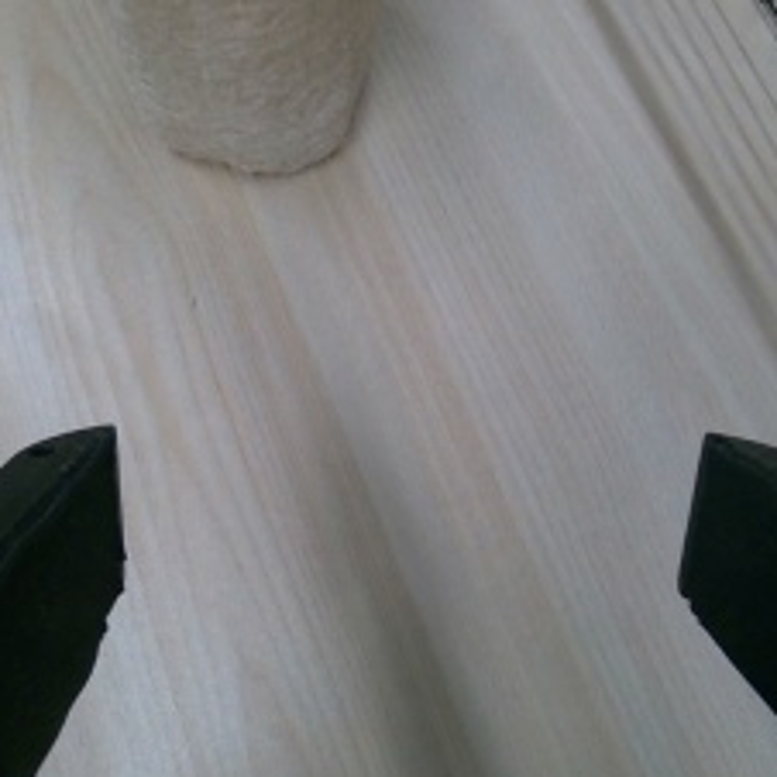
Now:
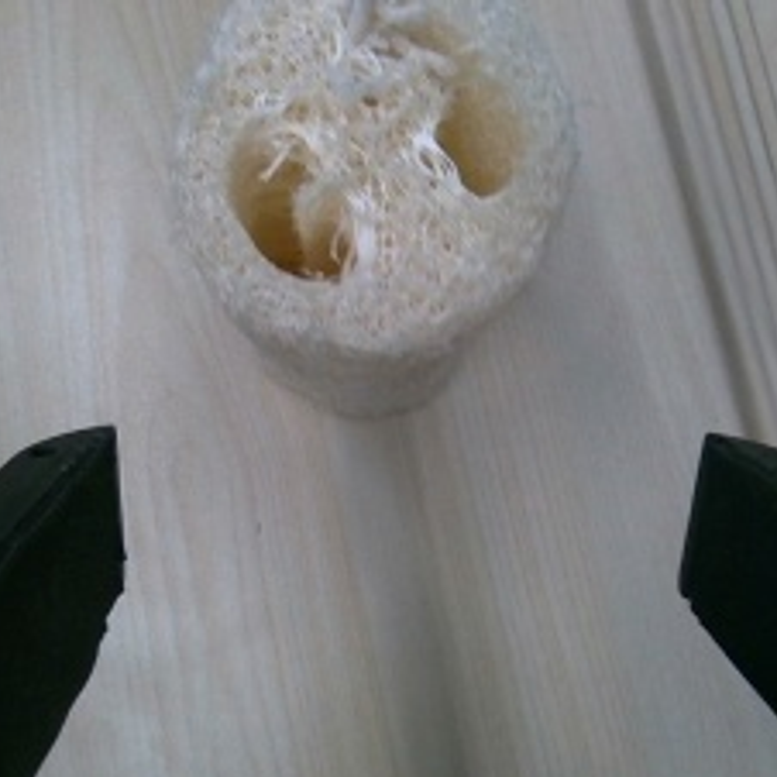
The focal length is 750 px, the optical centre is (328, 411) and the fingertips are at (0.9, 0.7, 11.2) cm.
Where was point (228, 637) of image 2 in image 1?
[180, 416]
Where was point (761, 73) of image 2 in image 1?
out of view
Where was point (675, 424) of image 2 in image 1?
[612, 171]
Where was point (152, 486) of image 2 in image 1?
[83, 282]
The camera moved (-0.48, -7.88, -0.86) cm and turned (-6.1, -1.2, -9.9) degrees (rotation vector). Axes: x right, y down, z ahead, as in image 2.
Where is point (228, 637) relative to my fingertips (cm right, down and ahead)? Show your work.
Same point in image 1: (180, 416)
Lens distortion: small
Corrected for the turn = (180, 416) rotated by (6.1, 1.2, 9.9) degrees = (204, 312)
Parallax in y = 312 - 637 = -325 px
Pixels from centre = 312 - 411 = -99 px
Depth = (focal length * move down - pixels from centre * move ahead) / parallax = (750 * (-7.88) - (-99) * (-0.86)) / (-325) = (-5910 - 85.14) / (-325) = -5995.14 / (-325) = 18.4 cm
Right of the camera = (x - centre x) * depth / focal length = (228 - 328) * 18.4 / 750 = -2.5 cm
Down from the camera = (y - centre y) * depth / focal length = (637 - 411) * 18.4 / 750 = 5.5 cm
Offset = (right, down, depth) - fingertips = (-2.5, 5.5, 18.4) - (0.9, 0.7, 11.2) = (-3.4, 4.8, 7.2) cm
Would closing now pinch that exact spot? no
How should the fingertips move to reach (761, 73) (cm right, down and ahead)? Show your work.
Same point in image 1: out of view, so can't triangulate
Depth ≈ 18.8 cm
Right of the camera ≈ 11.0 cm
Down from the camera ≈ -8.6 cm
Offset = (right, down, depth) - fingertips = (11.0, -8.6, 18.8) - (0.9, 0.7, 11.2) = (10.1, -9.3, 7.6) cm
Would closing now pinch that exact spot? no
